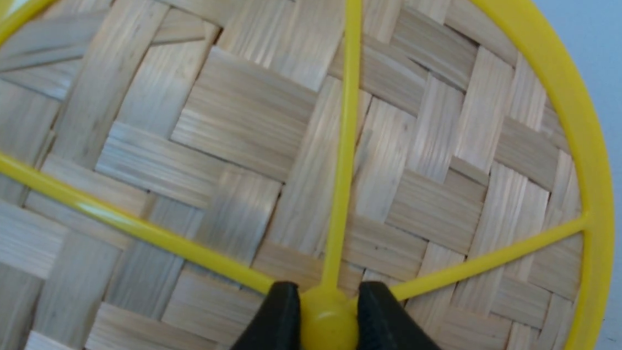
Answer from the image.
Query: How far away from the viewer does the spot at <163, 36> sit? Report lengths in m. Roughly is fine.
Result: Somewhere near 0.13 m.
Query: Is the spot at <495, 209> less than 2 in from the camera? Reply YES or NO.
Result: NO.
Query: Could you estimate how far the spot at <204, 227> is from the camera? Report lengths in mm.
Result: Looks like 128 mm.
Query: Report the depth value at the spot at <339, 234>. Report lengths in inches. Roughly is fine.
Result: About 5 in from the camera.
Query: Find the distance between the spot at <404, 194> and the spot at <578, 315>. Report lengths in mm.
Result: About 70 mm.
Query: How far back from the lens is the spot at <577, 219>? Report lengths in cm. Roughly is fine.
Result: The camera is 15 cm from the spot at <577, 219>.
